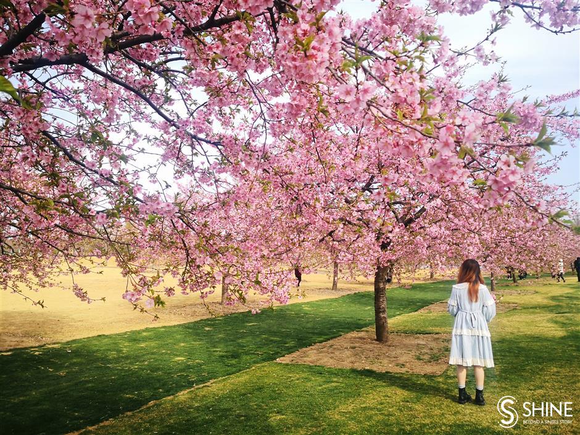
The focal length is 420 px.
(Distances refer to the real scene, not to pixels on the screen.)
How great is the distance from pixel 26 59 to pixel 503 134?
934 centimetres

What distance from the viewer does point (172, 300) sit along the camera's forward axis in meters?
27.0

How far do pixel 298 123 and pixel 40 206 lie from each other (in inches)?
112

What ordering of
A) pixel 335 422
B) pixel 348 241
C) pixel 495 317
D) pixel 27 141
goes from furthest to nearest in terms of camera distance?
pixel 495 317
pixel 348 241
pixel 335 422
pixel 27 141

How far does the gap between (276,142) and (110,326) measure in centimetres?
1370

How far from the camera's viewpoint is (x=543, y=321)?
16.5 meters

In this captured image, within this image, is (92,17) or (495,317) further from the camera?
(495,317)

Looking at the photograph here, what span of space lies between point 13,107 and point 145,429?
5.28 metres

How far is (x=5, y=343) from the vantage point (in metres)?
14.7

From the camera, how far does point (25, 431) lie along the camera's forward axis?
7031 mm

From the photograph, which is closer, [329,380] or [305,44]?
[305,44]

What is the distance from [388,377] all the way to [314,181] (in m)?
4.82

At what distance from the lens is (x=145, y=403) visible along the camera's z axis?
836 cm

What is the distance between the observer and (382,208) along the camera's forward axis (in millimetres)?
9750

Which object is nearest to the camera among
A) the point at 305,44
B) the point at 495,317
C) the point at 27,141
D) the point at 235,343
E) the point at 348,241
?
the point at 305,44

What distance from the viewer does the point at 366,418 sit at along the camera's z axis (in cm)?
702

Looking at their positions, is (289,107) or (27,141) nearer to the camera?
(289,107)

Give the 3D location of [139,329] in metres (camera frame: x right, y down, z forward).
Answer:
(-6.13, 4.53, 17.23)

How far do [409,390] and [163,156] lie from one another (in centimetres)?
644

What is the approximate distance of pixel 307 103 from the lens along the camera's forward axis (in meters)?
3.96

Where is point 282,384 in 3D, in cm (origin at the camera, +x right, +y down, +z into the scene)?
(-15, 363, 924)

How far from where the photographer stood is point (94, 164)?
231 inches

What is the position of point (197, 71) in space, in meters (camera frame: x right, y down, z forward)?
(-1.19, -1.88, 5.46)
